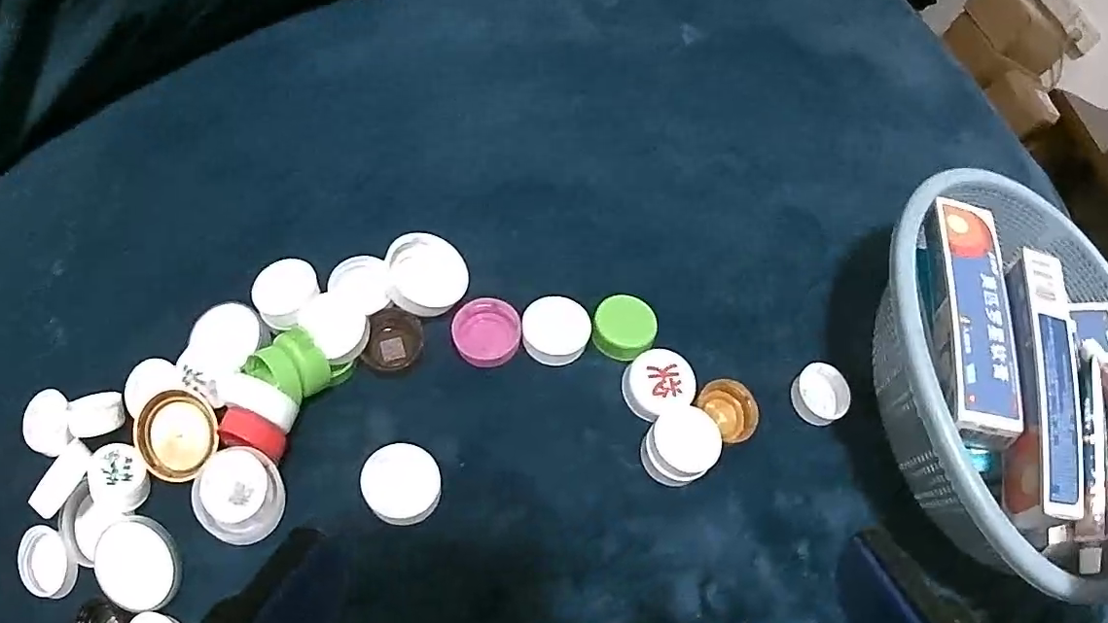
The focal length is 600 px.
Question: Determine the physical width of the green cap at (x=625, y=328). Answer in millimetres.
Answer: 30 millimetres

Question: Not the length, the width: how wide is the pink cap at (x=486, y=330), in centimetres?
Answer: 3.2 centimetres

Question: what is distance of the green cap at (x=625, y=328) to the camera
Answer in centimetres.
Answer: 27.3 centimetres

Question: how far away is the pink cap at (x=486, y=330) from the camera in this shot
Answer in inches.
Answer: 10.3 inches

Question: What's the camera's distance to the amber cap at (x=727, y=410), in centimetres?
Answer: 26.9 centimetres

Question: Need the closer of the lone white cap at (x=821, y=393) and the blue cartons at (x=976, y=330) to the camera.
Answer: the blue cartons

